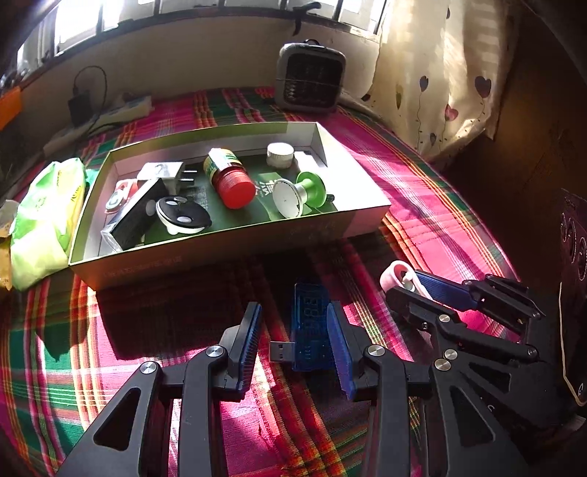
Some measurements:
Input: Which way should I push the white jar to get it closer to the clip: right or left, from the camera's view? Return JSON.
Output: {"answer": "right"}
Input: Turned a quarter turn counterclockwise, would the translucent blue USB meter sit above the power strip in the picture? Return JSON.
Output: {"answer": "yes"}
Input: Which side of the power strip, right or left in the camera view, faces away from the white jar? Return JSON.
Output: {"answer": "left"}
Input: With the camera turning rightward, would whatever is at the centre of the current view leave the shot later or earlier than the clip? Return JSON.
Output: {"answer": "earlier"}
